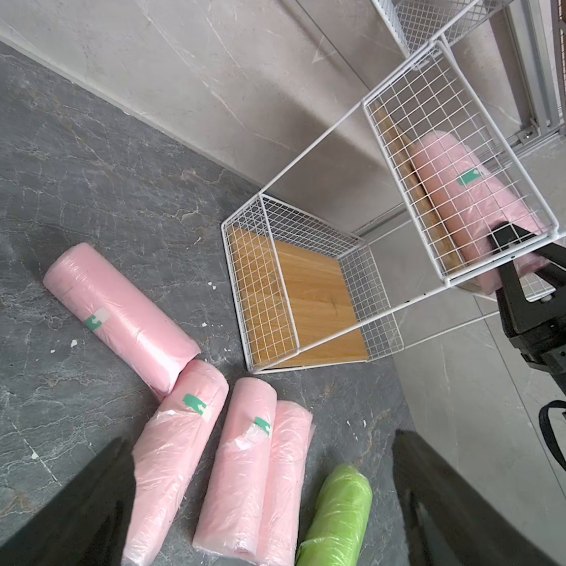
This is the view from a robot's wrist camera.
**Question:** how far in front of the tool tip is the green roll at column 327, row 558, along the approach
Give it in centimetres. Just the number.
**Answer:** 10.1

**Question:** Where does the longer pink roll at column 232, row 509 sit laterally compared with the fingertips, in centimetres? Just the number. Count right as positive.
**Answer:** -2.7

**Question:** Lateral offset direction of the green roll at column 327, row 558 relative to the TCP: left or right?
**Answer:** right

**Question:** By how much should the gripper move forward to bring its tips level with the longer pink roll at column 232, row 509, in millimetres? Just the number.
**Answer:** 93

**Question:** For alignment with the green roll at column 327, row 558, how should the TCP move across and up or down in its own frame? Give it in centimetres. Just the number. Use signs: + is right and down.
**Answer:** [5.8, 28.0]

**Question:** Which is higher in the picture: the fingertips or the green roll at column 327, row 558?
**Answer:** the fingertips

